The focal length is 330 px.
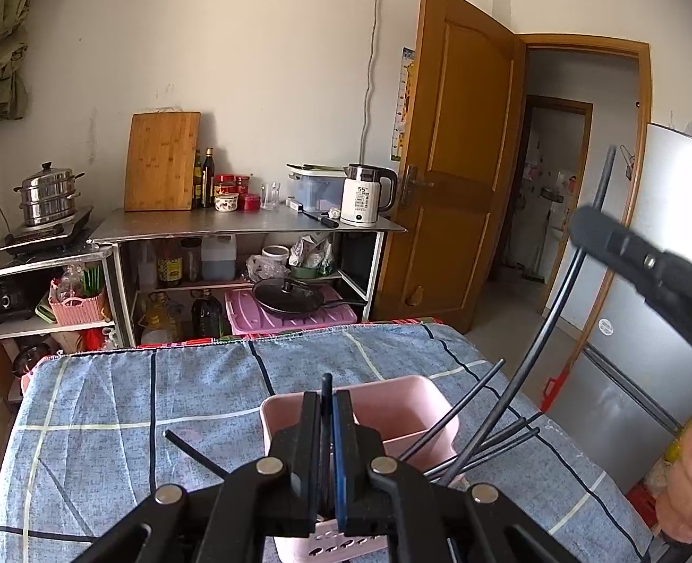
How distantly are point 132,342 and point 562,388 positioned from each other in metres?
1.580

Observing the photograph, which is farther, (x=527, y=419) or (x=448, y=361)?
(x=448, y=361)

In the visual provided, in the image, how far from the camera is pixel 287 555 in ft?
0.652

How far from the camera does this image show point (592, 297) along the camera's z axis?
2.182 meters

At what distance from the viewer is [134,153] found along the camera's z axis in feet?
3.581

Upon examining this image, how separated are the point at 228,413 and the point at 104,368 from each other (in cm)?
21.1

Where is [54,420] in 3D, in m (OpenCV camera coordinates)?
(-0.372, 0.166, 0.262)

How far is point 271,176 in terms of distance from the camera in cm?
145.1

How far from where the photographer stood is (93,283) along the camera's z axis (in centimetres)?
88.4

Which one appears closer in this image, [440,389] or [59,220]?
[440,389]

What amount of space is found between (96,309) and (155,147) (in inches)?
27.89

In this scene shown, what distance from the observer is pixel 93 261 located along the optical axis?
0.876 metres

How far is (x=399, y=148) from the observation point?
166.5 centimetres

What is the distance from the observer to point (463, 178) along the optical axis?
59.64 inches

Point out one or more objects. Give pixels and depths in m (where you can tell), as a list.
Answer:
- wooden door (451, 173): 1.469 m
- pink slotted basket (413, 408): 0.272 m
- fridge (678, 203)
- blue checked cloth (117, 402): 0.327 m

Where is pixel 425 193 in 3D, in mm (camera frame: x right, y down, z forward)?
(367, -409, 1450)

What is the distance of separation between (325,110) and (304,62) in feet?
0.886

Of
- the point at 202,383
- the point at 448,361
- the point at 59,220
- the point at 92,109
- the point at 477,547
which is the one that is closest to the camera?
the point at 477,547
